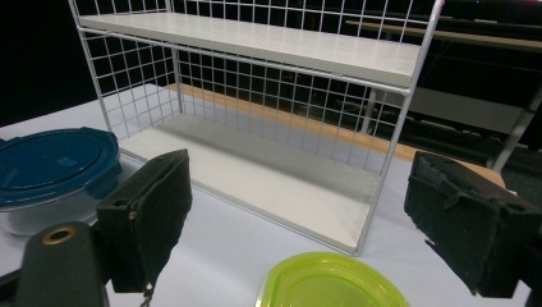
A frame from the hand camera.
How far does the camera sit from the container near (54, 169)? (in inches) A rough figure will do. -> Approximately 12 inches
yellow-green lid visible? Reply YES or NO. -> YES
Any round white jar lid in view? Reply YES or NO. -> NO
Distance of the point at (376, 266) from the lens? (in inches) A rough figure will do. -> Approximately 11 inches
